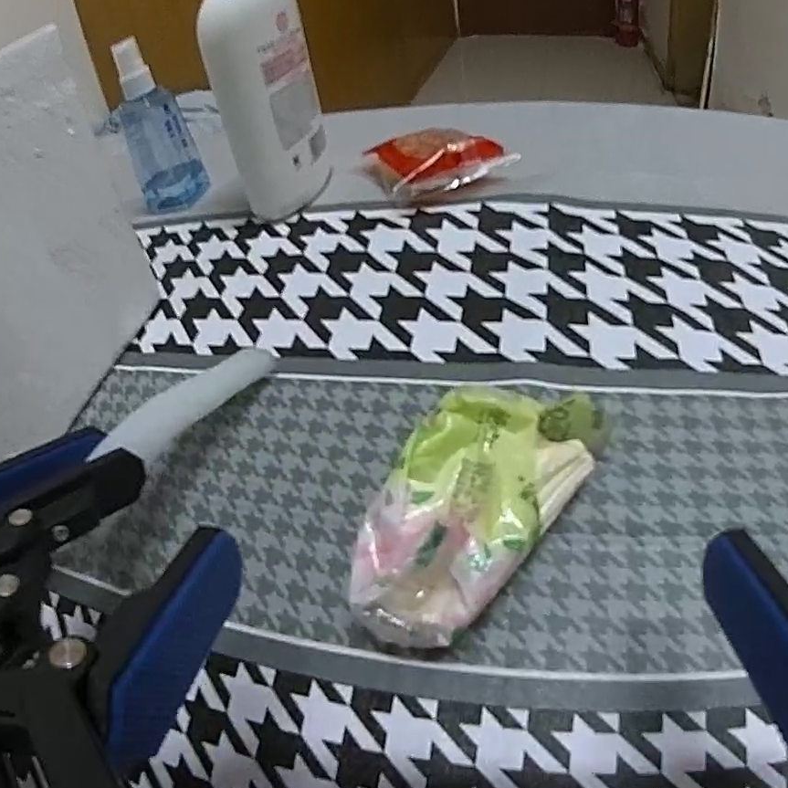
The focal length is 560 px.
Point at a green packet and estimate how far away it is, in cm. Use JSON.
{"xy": [470, 509], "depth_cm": 14.0}
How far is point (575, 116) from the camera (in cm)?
37.3
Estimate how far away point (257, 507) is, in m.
0.179
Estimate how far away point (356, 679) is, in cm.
13.8
